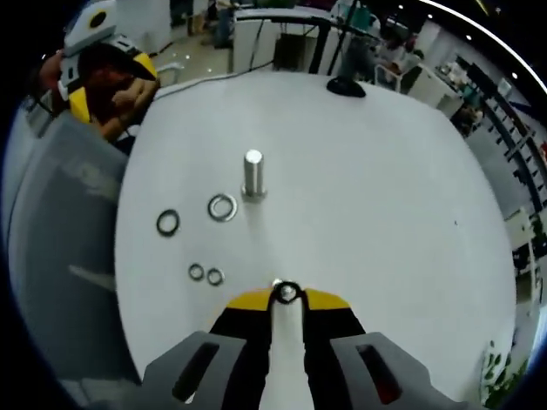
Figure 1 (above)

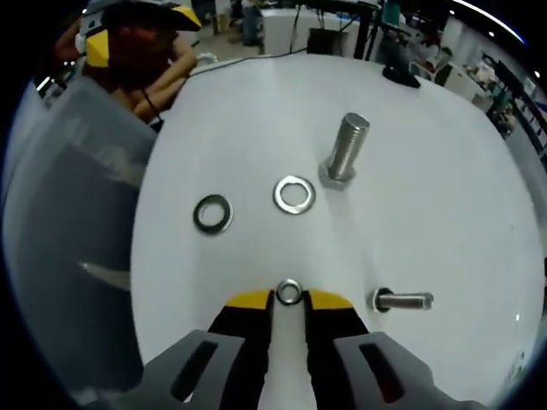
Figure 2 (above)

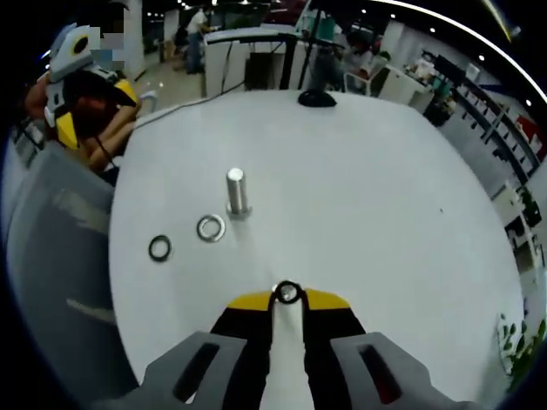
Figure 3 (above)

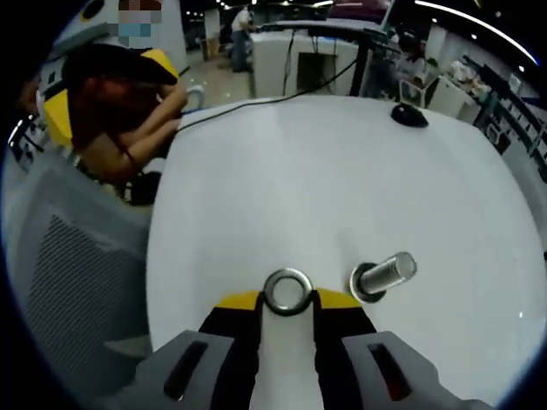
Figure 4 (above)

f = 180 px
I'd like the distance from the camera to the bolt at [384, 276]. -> 92 mm
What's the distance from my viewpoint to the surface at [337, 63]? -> 1353 mm
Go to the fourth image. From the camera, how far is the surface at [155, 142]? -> 426 mm
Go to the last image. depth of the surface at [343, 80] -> 1468 mm
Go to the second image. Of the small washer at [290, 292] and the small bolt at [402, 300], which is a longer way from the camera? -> The small washer
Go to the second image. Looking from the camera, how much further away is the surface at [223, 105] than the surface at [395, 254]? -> 96 mm
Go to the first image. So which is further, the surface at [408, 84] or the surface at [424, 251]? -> The surface at [408, 84]
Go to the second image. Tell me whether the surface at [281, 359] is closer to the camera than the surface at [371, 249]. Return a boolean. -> True
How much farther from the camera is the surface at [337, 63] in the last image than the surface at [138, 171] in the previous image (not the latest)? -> 1093 mm
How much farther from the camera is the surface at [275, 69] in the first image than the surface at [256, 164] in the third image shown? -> 1479 mm
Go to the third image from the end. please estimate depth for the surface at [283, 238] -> 139 mm
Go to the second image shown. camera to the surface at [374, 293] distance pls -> 108 mm
